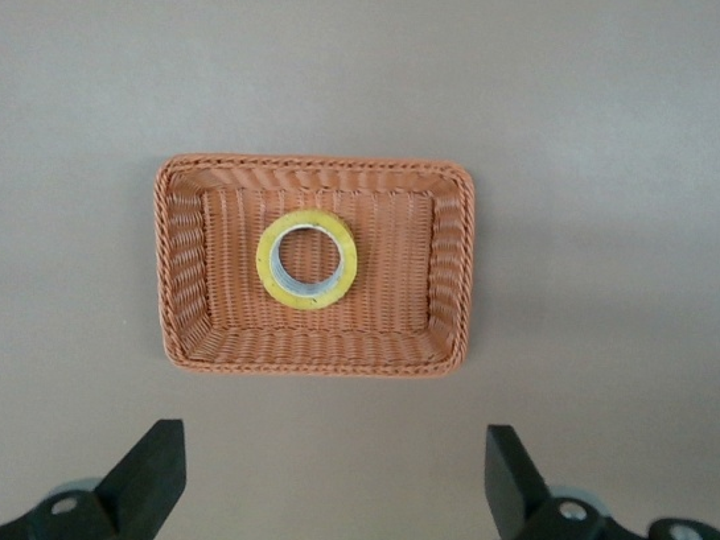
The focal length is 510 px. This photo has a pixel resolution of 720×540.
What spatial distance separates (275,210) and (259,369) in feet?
0.607

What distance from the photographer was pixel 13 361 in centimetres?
64.1

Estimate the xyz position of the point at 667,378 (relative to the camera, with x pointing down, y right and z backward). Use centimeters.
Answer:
(14.2, 40.4, -66.4)

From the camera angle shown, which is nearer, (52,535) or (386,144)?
(52,535)

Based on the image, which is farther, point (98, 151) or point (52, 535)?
point (98, 151)

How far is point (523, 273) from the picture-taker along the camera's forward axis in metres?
0.633

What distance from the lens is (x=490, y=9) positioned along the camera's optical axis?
57.3cm

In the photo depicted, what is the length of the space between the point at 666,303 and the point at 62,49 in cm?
78.6

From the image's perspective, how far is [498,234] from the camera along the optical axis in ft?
2.045

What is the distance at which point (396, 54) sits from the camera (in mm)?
581

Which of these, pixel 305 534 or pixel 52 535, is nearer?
pixel 52 535

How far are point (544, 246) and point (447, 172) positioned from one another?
0.573 ft

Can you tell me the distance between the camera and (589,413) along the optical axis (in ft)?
2.200

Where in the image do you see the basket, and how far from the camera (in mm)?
[451, 268], 586 mm

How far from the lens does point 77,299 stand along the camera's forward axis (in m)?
0.628

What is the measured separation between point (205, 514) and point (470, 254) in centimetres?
49.0

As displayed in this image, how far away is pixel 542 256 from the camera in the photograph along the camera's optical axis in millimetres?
630

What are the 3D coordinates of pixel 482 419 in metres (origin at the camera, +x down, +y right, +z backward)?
(0.195, 0.161, -0.669)
